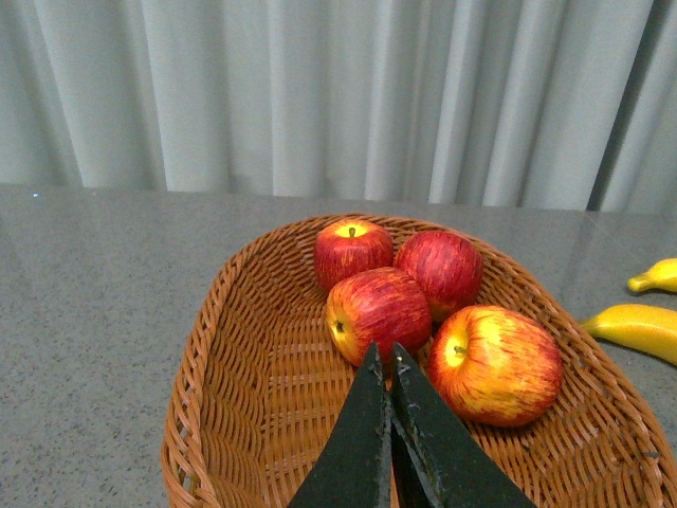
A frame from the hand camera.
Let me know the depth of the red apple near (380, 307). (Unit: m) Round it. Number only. 0.27
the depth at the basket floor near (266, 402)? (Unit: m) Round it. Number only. 0.27
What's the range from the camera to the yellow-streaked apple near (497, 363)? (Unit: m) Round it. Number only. 0.22
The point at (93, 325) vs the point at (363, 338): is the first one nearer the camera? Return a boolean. False
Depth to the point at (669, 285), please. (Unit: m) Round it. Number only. 0.42
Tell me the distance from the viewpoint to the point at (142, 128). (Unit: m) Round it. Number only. 0.64
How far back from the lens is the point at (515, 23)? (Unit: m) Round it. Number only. 0.54
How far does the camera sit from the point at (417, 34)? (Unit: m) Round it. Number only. 0.55
